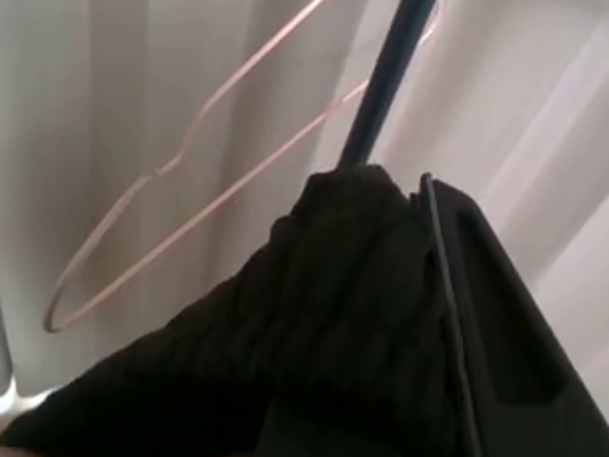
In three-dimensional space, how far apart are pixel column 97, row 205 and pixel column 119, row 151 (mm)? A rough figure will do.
116
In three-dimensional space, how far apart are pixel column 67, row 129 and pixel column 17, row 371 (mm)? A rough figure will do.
671
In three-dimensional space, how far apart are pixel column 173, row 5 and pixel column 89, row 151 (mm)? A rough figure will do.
266
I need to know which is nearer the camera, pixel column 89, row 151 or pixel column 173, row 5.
pixel column 173, row 5
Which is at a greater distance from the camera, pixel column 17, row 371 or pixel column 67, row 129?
pixel column 17, row 371
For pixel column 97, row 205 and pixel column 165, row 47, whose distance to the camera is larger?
pixel column 97, row 205
